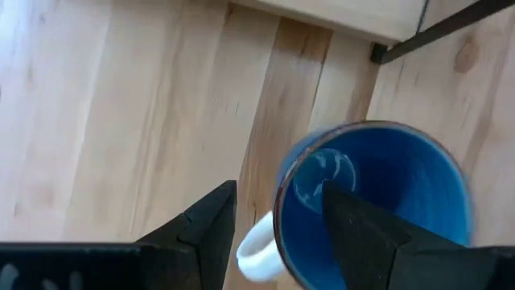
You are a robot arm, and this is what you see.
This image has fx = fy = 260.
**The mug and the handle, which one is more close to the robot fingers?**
handle

